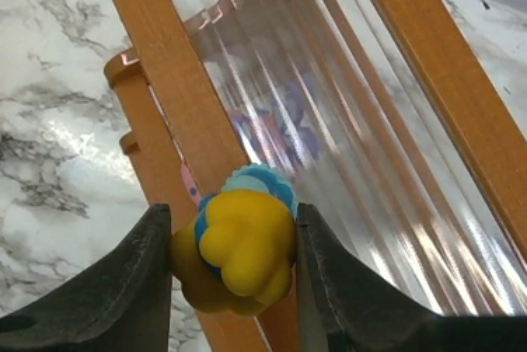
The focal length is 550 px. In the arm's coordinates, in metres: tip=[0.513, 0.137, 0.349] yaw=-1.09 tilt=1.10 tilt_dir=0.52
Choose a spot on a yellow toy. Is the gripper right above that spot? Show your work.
Yellow toy: at (245, 250)
Where the gripper would land: (237, 214)
Error right in the picture ≈ 0.006 m
Error up in the picture ≈ -0.011 m
Picture right, in the arm's axes = (cos(yaw), sin(yaw)) = (cos(-1.09), sin(-1.09)) = (0.462, -0.887)
Picture up, in the arm's axes = (-sin(yaw), cos(yaw)) = (0.887, 0.462)
Move = error right × picture right + error up × picture up = 0.006 × (0.462, -0.887) + (-0.011) × (0.887, 0.462) = (-0.007, -0.010) m
Target = tip + move = (0.513, 0.137) + (-0.007, -0.010) = (0.506, 0.127) m
Distance to move = √((-0.007)² + (-0.010)²) = 0.012 m
Lined up (within 0.02 m)? 0.012 < 0.02, so yes
